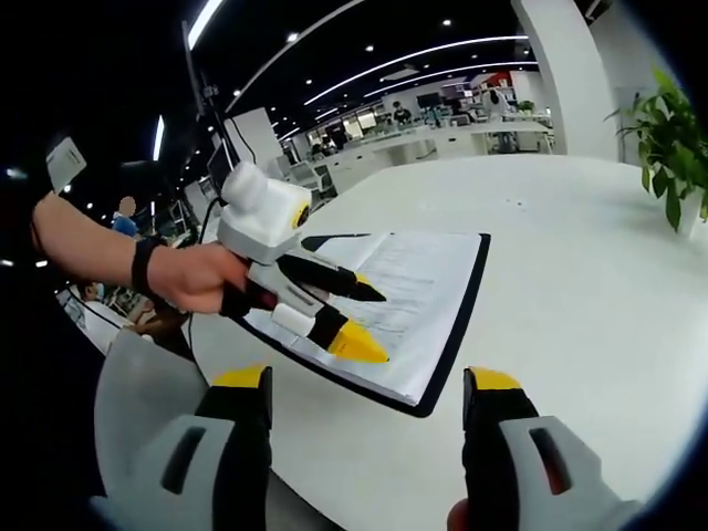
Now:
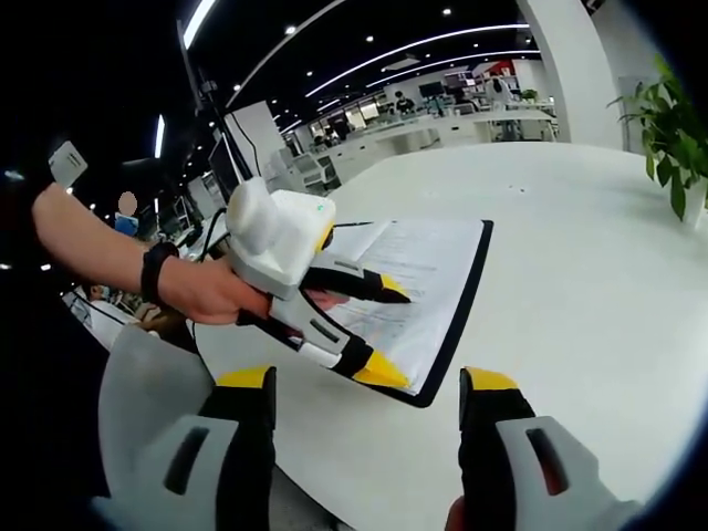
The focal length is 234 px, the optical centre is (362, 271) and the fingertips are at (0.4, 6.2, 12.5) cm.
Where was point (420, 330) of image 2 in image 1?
[419, 340]
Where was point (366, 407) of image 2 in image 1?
[365, 417]
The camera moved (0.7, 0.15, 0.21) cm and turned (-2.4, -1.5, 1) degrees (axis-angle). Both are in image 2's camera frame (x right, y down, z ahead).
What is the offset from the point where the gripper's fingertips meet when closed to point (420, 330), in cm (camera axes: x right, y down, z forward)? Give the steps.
Match in image 1: (419, 340)
Lens distortion: small
Corrected for the turn = (419, 340) rotated by (2.4, 1.5, -1) degrees = (426, 329)
Parallax in x = 426 − 420 = 6 px, too small to triangulate
Depth by eye ≈ 23.2 cm
Right of the camera ≈ 5.9 cm
Down from the camera ≈ 6.1 cm
From the fingertips = (right, down, depth) − fingertips = (5.9, 6.1, 23.2) − (0.4, 6.2, 12.5) = (5.5, -0.1, 10.7) cm
Between the fingers? no
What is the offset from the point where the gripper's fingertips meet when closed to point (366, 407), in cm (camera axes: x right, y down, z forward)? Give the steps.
Match in image 1: (365, 417)
Lens distortion: too large to triangulate
Depth by eye ≈ 19.6 cm
Right of the camera ≈ 0.4 cm
Down from the camera ≈ 13.0 cm
From the fingertips = (right, down, depth) − fingertips = (0.4, 13.0, 19.6) − (0.4, 6.2, 12.5) = (0.0, 6.8, 7.1) cm
Between the fingers? no
